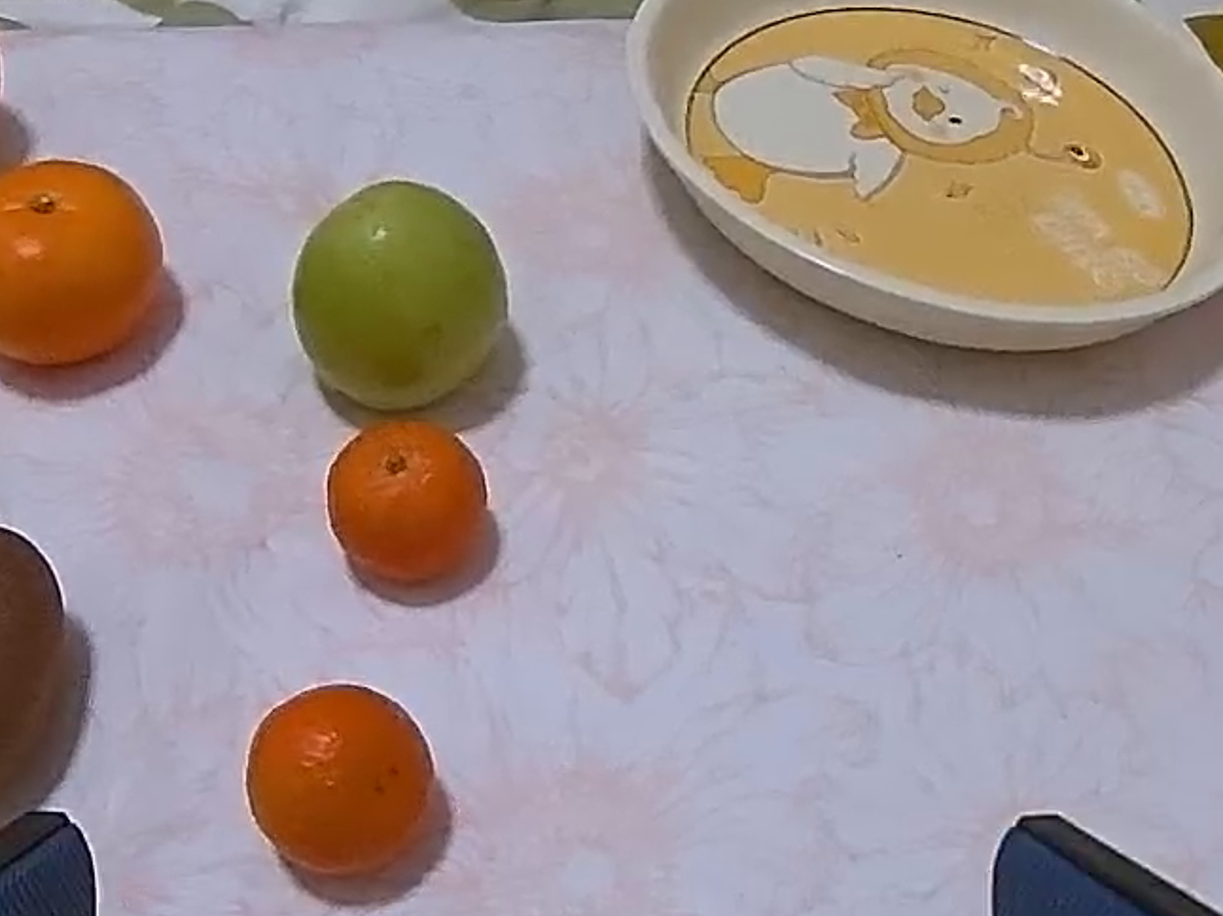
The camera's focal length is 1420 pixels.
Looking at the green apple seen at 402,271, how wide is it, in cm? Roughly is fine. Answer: 5 centimetres
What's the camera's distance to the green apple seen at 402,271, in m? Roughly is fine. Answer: 0.33 metres
